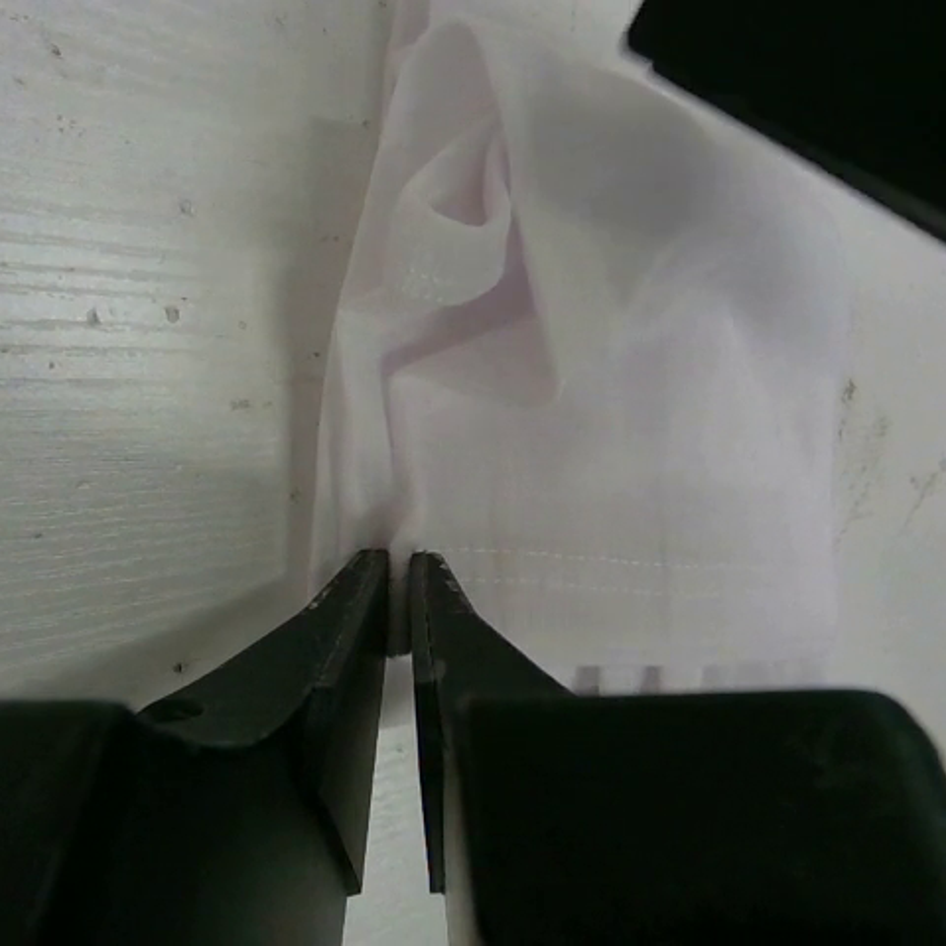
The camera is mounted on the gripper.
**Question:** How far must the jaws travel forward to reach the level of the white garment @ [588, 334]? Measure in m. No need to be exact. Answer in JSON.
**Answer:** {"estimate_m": 0.07}

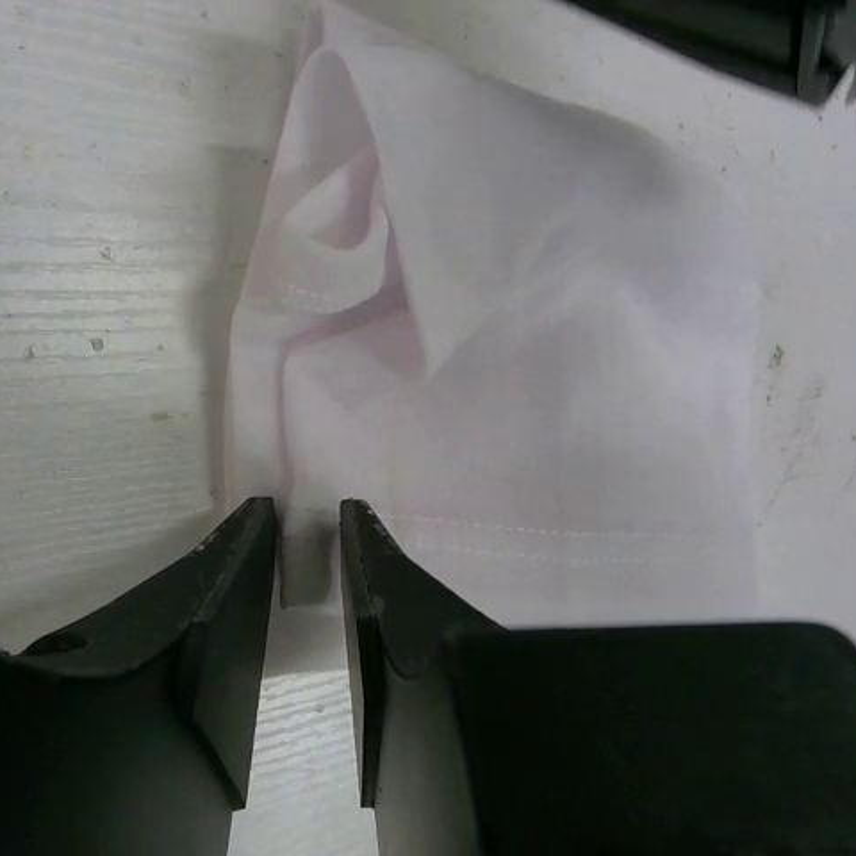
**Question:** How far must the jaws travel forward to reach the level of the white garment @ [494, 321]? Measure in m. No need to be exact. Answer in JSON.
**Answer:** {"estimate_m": 0.07}

